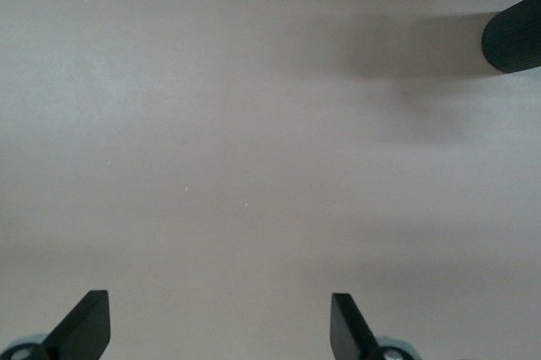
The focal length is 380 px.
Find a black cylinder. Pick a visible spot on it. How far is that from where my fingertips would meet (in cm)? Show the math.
Where the fingertips would meet: at (223, 302), depth ≈ 16.4 cm
Black cylinder: at (520, 37), depth ≈ 47.9 cm
Ahead = object depth - fingertip depth = 47.9 - 16.4 = 31.5 cm
Right of the fingertips ≈ 36.0 cm
Down from the fingertips ≈ -22.4 cm
Distance = √(ahead² + right² + down²) = √(31.5² + 36.0² + (-22.4)²) = 52.8 cm
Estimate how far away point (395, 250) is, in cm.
60.7
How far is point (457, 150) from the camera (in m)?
0.592
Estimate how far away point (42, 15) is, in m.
0.591
